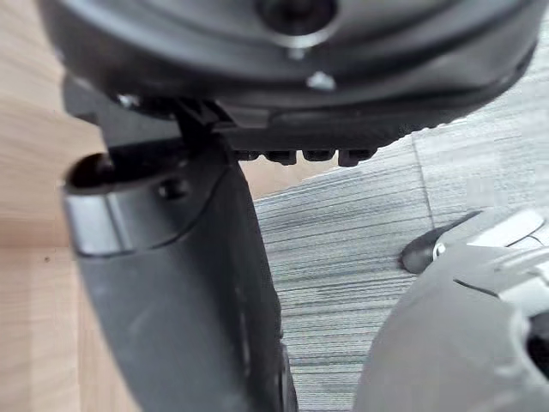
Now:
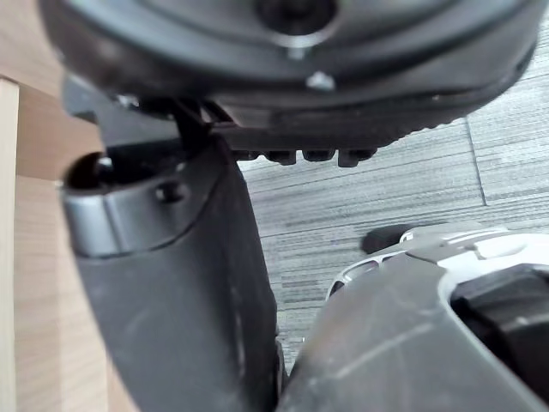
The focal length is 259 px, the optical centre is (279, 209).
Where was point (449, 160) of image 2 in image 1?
[411, 223]
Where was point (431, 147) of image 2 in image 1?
[393, 209]
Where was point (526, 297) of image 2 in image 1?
out of view
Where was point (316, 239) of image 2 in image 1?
[286, 292]
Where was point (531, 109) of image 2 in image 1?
[493, 175]
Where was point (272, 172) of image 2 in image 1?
hidden
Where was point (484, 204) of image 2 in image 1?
hidden
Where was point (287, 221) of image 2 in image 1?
hidden
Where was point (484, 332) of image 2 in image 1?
out of view
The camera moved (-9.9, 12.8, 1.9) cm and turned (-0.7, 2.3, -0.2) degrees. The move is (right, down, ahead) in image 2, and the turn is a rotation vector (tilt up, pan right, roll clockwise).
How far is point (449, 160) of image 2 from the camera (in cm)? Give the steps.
Match in image 1: (411, 223)
Lens distortion: small
With the camera's turn undone = (411, 223) rotated by (0.7, -2.3, 0.2) degrees = (398, 220)
Shift in y = 220 - 160 = 60 px
Pixels from centre = 220 - 209 = 11 px
Depth = (focal length × move down - pixels from centre × move ahead) / shift = (259 × 12.8 - 11 × 1.9) / 60 = (3315.2 - 20.9) / 60 = 3294.3 / 60 = 54.9 cm
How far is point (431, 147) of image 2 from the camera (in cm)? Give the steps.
Match in image 1: (393, 209)
Lens distortion: small
With the camera's turn undone = (393, 209) rotated by (0.7, -2.3, 0.2) degrees = (381, 206)
Shift in y = 206 - 147 = 59 px
Pixels from centre = 206 - 209 = -3 px
Depth = (focal length × move down - pixels from centre × move ahead) / shift = (259 × 12.8 - (-3) × 1.9) / 59 = (3315.2 - (-5.7)) / 59 = 3320.9 / 59 = 56.3 cm
